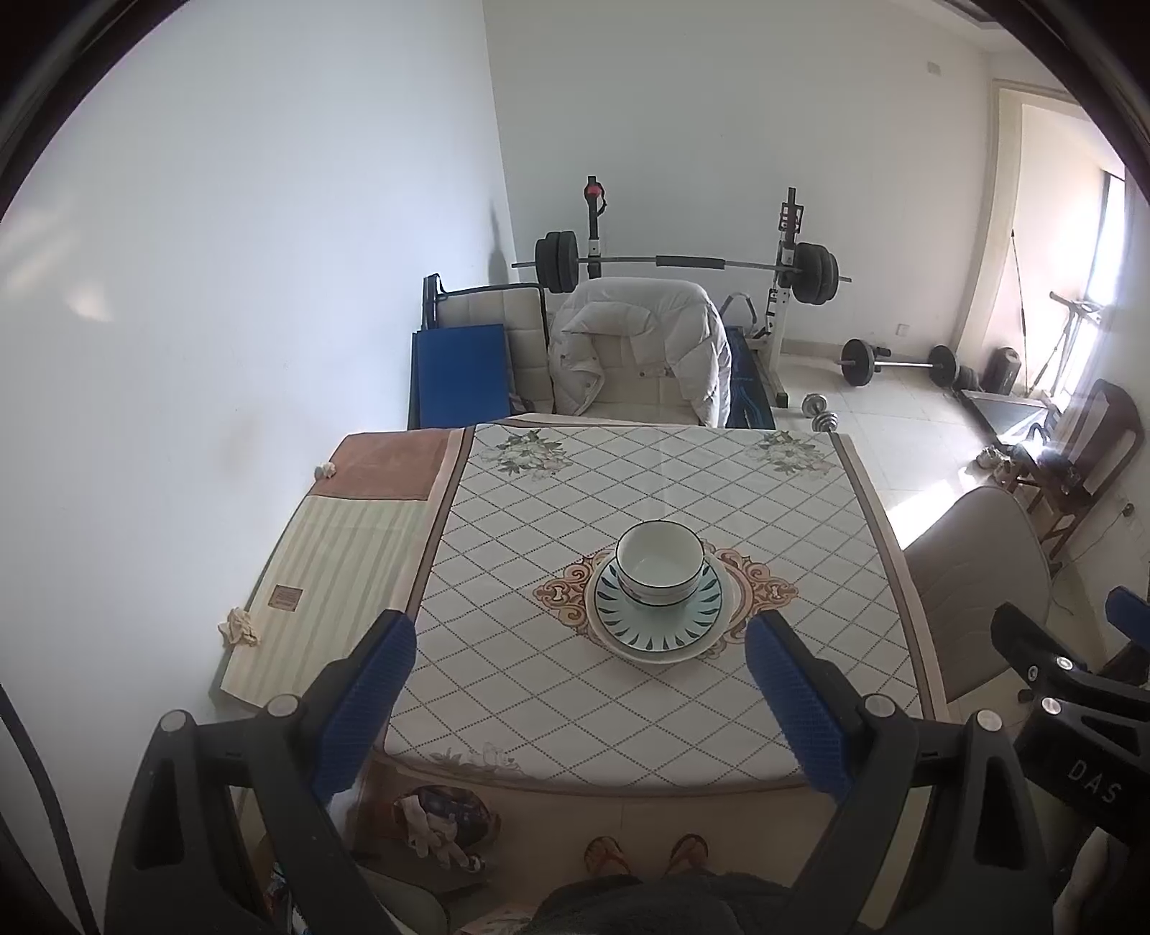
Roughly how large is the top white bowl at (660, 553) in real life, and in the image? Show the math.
True size ≈ 11.1 cm
Opposite edges: (617, 562), (703, 562)
Apparent size = 703 − 617 = 86 px
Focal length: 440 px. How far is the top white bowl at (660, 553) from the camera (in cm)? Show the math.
Depth = focal length × true size ÷ apparent size = 440 × 11.1 ÷ 86 = 56.8 cm
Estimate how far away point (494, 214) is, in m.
1.907
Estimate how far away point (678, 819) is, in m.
0.940
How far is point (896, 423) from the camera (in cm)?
200.3
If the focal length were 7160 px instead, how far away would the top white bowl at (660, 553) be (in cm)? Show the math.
Depth = focal length × true size ÷ apparent size = 7160 × 11.1 ÷ 86 = 924.1 cm
